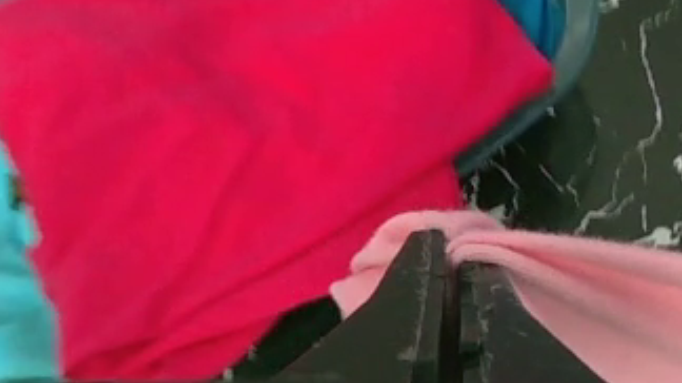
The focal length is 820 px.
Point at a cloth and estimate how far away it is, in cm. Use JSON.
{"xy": [217, 114], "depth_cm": 34.3}
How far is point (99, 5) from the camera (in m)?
0.375
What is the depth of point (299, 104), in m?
0.346
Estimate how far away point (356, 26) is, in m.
0.370
